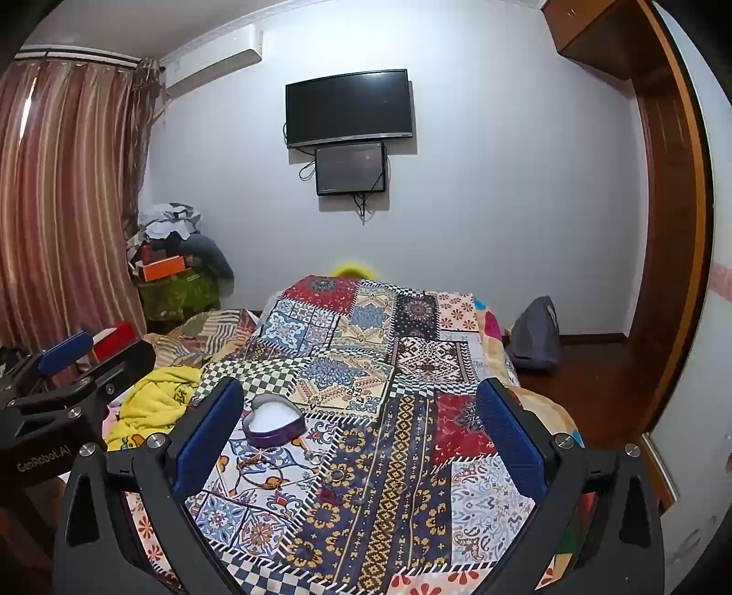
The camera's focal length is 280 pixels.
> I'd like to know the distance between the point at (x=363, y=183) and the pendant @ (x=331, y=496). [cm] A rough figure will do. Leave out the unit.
147
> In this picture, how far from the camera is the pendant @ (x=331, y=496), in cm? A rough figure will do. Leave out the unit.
31
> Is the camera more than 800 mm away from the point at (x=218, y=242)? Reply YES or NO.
YES.
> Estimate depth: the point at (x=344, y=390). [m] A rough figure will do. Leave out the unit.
0.49
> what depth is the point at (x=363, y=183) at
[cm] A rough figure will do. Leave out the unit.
146
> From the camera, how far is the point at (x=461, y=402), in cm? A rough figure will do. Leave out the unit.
45
